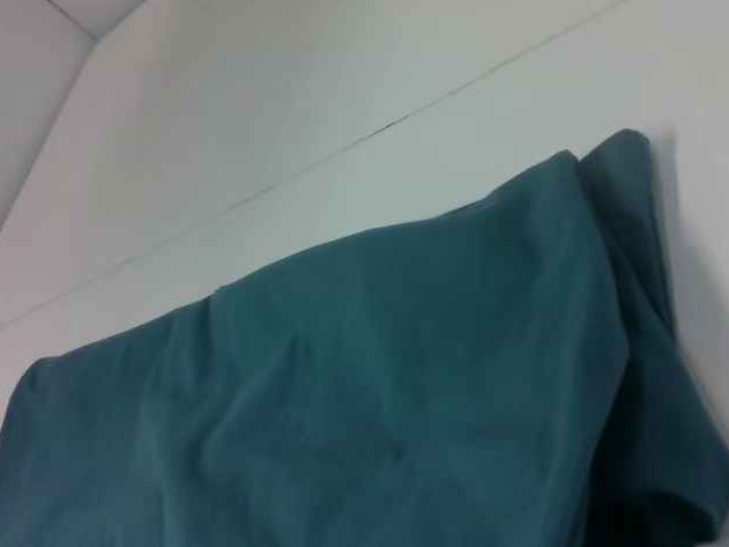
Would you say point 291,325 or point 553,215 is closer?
point 553,215

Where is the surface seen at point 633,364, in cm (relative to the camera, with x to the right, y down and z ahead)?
(9.4, 3.2, 24.5)

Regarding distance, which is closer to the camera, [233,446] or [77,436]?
[233,446]

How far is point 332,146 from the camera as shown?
1.567ft

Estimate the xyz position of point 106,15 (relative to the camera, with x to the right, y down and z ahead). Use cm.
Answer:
(-41.5, -41.5, 114.6)

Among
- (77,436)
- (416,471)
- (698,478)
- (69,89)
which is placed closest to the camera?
(698,478)

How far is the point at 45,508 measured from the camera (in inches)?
18.44

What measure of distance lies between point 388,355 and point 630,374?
116 mm

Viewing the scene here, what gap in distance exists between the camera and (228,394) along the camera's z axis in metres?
0.39

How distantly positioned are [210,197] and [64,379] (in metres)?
0.18

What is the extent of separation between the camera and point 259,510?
32.2 centimetres

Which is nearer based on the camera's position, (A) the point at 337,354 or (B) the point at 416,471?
(B) the point at 416,471

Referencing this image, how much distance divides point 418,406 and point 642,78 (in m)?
0.18

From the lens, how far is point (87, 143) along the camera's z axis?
0.91m

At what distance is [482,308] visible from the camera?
303 mm

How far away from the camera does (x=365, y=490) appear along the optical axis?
0.953ft

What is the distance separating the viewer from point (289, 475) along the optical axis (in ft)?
1.06

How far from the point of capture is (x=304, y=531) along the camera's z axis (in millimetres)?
300

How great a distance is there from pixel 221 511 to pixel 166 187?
0.38 m

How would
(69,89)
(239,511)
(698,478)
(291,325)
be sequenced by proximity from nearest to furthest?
1. (698,478)
2. (239,511)
3. (291,325)
4. (69,89)

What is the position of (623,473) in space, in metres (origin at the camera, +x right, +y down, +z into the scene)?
(0.084, 0.065, 0.229)

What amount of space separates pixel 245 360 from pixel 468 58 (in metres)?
0.22

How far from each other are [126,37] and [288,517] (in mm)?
948
